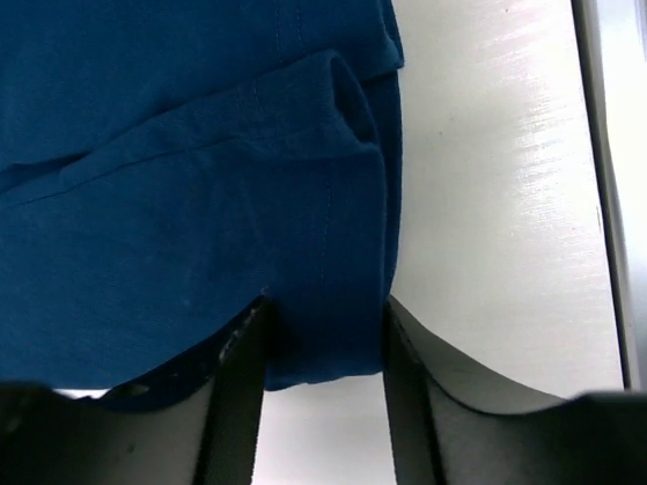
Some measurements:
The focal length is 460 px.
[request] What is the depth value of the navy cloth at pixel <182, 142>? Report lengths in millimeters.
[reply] Roughly 139 millimeters
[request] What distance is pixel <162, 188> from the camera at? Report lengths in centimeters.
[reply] Roughly 14.9 centimeters
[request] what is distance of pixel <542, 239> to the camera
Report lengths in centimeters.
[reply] Roughly 12.7 centimeters
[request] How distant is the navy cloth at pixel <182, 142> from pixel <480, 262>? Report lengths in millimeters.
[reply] Roughly 98 millimeters
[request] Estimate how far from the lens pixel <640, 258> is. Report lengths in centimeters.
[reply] Roughly 12.1 centimeters
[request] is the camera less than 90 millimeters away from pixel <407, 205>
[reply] No
